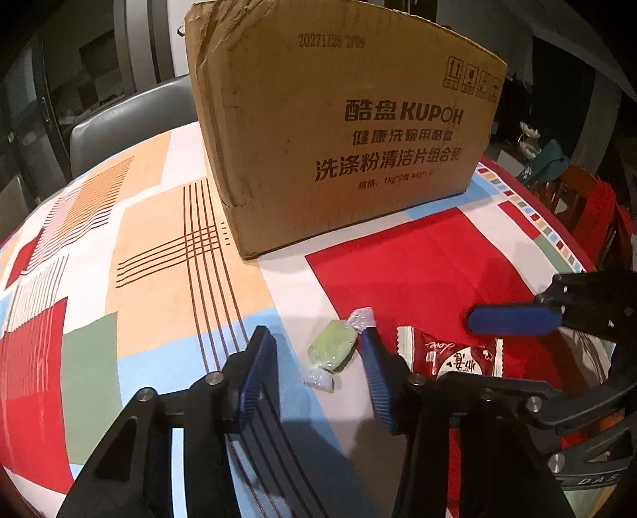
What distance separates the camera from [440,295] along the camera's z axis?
0.146 m

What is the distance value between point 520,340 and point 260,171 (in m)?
0.196

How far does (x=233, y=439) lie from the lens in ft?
0.306

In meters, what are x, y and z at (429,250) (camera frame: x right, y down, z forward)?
(0.085, -0.015, 0.169)

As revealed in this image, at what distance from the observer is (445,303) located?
14.2cm

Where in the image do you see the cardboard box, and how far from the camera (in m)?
(342, 123), 0.109 m

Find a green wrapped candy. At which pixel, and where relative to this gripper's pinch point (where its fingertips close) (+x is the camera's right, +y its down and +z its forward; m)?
[334, 350], offset (0.009, 0.004, -0.014)

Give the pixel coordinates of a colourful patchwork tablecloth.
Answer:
(159, 239)

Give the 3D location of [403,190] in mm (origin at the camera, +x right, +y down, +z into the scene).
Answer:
(68, -62, 173)

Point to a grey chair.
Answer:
[119,131]

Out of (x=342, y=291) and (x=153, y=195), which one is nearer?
(x=342, y=291)

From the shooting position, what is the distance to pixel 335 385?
11.3 cm

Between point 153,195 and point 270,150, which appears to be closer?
point 270,150

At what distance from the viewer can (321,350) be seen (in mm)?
117

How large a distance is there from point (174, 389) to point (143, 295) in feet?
0.242

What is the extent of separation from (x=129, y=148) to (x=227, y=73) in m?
0.446

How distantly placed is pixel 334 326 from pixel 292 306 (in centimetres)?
2.9

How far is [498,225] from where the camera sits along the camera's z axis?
0.194 m

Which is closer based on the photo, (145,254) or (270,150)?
(270,150)

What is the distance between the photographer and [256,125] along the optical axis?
0.092m

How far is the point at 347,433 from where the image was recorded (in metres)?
0.097
